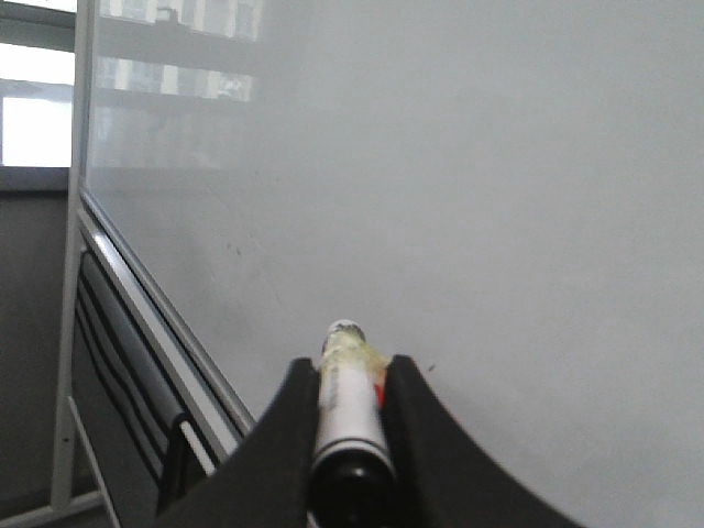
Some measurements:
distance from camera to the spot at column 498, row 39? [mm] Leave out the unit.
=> 243
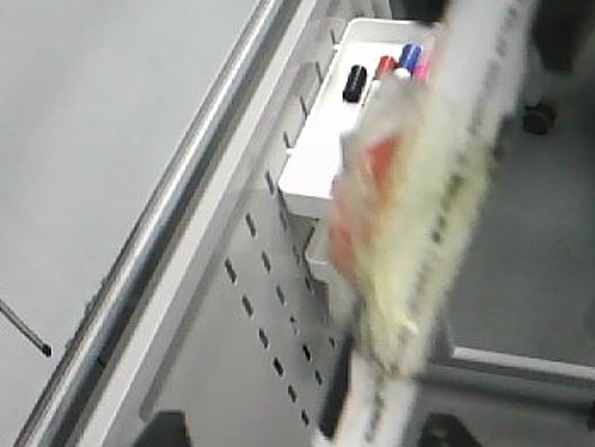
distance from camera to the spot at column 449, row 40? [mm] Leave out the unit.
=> 127
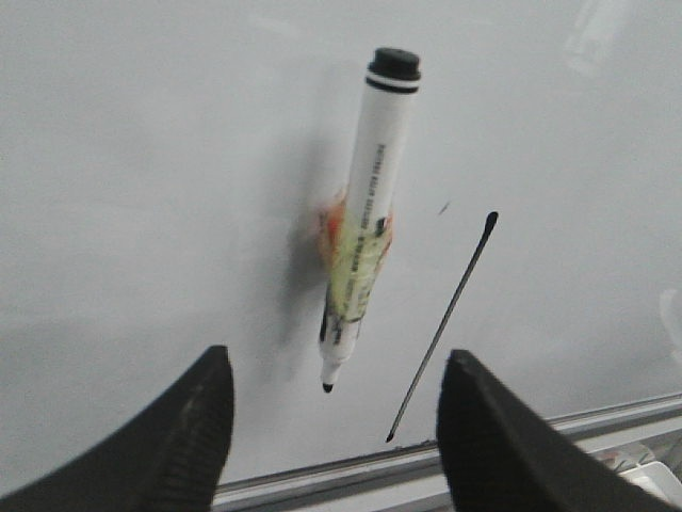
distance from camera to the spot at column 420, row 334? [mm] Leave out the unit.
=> 254
